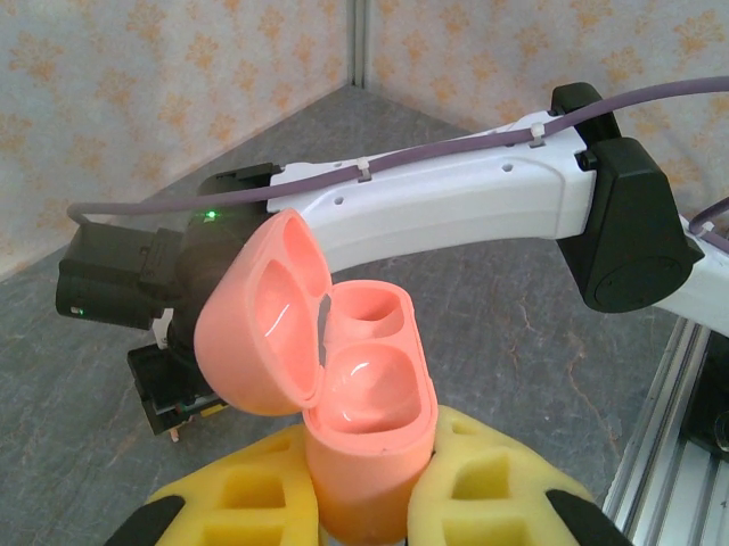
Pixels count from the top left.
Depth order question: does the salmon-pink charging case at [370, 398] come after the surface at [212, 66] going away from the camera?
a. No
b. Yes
a
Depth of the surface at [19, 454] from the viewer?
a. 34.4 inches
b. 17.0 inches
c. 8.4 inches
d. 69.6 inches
b
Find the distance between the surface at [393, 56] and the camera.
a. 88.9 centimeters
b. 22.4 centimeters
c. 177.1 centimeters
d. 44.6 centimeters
a
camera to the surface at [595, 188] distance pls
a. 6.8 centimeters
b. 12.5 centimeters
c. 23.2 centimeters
c
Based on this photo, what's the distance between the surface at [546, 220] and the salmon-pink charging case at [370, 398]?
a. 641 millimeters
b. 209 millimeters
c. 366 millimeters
b
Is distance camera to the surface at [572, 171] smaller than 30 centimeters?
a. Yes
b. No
a
